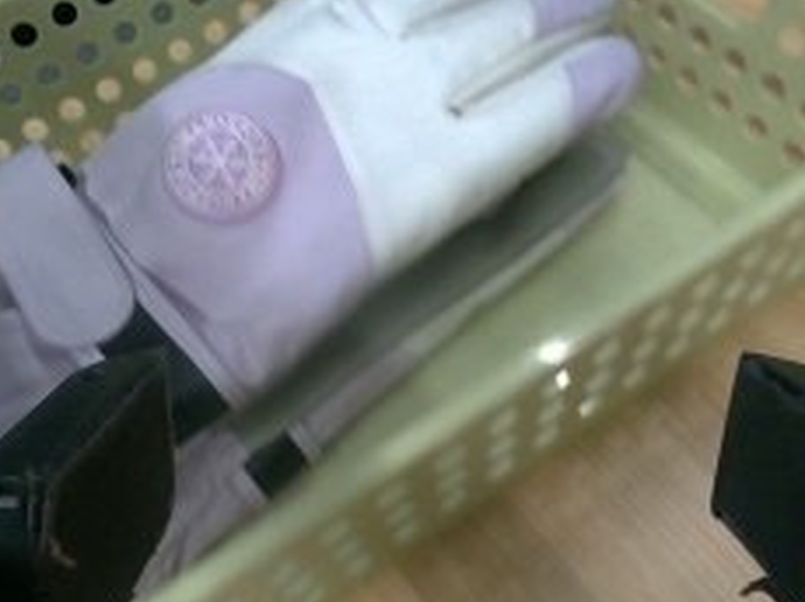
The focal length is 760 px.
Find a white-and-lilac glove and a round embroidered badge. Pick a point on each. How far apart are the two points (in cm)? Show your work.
White-and-lilac glove: at (411, 85), depth ≈ 20.1 cm
Round embroidered badge: at (218, 148), depth ≈ 19.4 cm
Offset in the image plane ≈ 5.3 cm
Depth offset = 20.1 - 19.4 = 0.7 cm
Total distance = √(offset in the image plane² + depth offset²) = √(5.3² + 0.7²) = 5.3 cm
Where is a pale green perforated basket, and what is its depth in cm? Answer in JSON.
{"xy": [796, 96], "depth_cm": 22.4}
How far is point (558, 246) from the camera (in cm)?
25.3
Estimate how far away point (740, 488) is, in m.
0.091
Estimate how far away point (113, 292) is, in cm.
18.3
